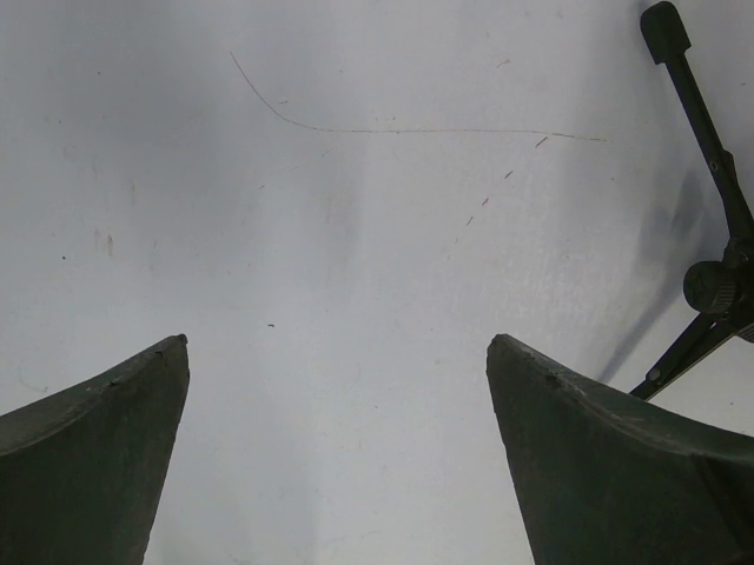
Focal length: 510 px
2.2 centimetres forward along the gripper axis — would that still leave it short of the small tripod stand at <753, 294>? yes
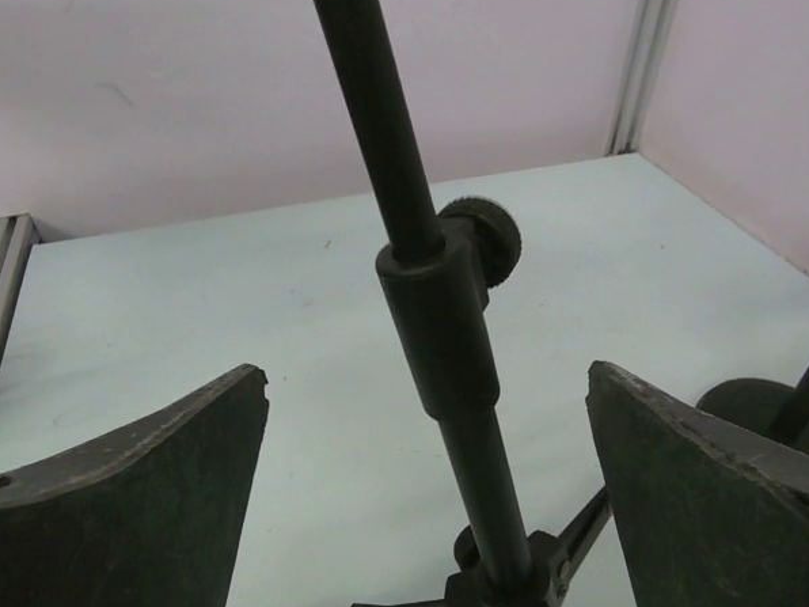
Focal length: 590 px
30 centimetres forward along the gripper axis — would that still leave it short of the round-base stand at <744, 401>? no
